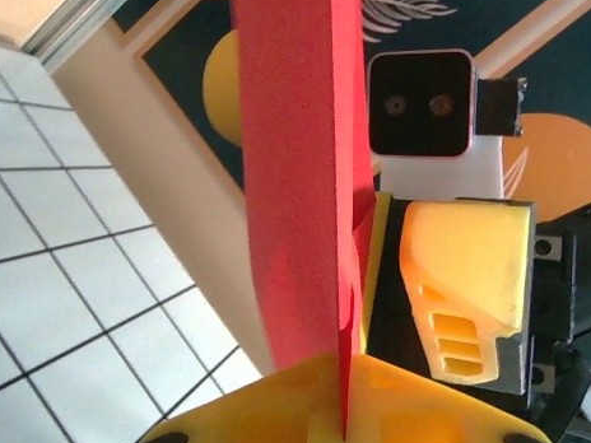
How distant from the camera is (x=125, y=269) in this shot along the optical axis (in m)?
0.59

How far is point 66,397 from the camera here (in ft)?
1.42

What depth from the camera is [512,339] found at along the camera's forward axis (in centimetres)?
12.0

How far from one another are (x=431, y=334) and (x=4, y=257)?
1.472 ft

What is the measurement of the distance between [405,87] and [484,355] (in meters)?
0.11

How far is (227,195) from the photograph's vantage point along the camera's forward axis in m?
0.73

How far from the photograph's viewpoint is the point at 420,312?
0.407 ft

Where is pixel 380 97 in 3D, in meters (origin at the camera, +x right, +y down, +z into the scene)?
(0.033, -0.049, 0.195)

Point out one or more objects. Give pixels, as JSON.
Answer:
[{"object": "paper", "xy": [294, 144]}]

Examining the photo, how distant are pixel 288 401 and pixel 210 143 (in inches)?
26.93

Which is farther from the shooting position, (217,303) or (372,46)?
(217,303)

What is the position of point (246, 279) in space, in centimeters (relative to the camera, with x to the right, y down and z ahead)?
(-6.9, 8.3, 73.8)

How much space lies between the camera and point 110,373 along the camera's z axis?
19.09 inches

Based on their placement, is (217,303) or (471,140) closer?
(471,140)

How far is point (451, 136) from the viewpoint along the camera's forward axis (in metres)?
0.19

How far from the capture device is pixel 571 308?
0.551ft

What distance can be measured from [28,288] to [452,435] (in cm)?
47.9

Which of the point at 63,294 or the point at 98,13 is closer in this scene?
the point at 63,294
